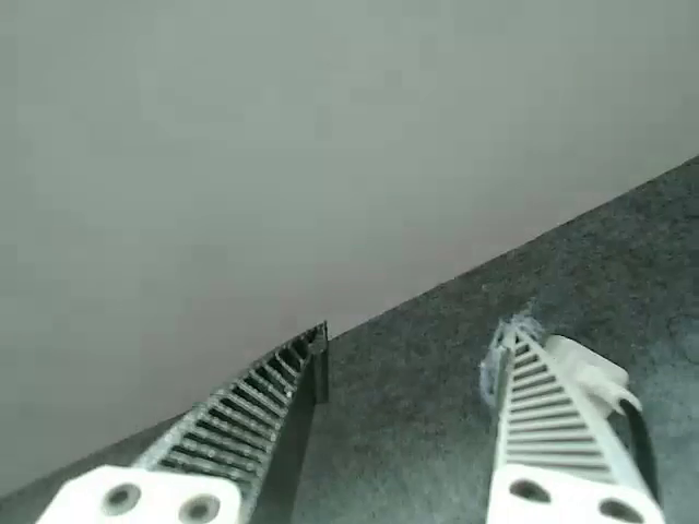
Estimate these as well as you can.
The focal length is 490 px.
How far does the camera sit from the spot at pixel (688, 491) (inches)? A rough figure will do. ~7 in
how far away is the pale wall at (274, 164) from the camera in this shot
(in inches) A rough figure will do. ~10 in
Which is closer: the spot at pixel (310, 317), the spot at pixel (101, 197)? The spot at pixel (101, 197)
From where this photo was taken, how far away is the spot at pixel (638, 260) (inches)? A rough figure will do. ~10 in
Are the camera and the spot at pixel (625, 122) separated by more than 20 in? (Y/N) N
